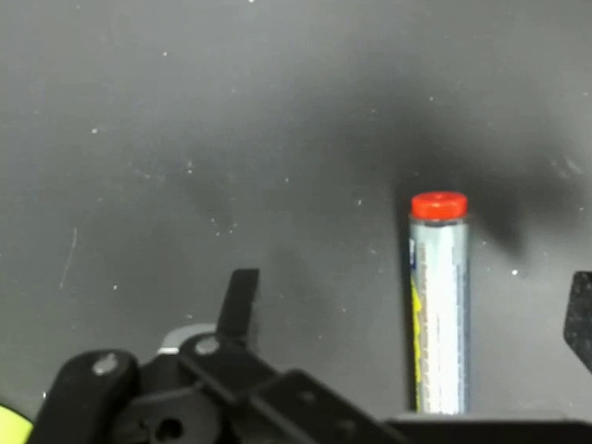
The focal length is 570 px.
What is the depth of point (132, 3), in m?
0.185
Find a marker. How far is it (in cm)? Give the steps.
Pixel: (441, 227)
Opposite edges: (412, 303), (468, 302)
Size in pixels = √((468 − 412)² + (303 − 302)²) = 56 px
True size ≈ 1.8 cm
Depth = focal length × true size ÷ size in pixels = 570 × 1.8 ÷ 56 = 18.3 cm
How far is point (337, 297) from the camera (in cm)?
20.4
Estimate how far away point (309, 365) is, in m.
0.212
